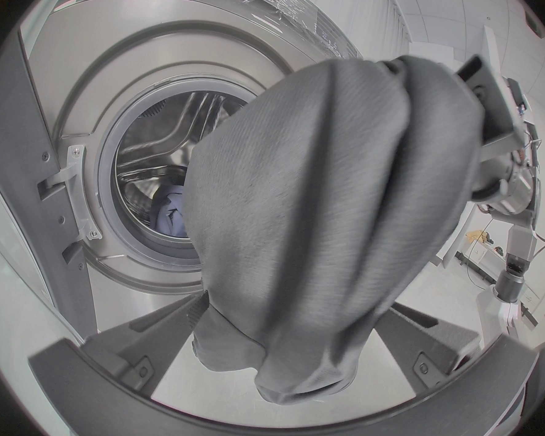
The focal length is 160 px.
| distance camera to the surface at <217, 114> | 416 mm. |
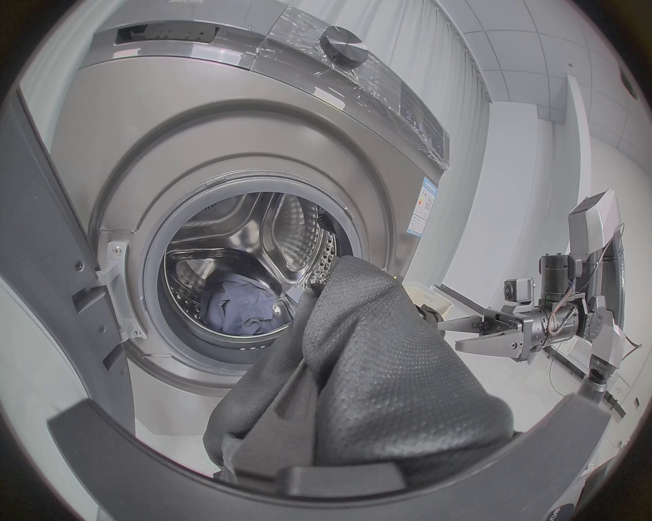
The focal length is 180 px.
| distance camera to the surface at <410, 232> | 317 mm. |
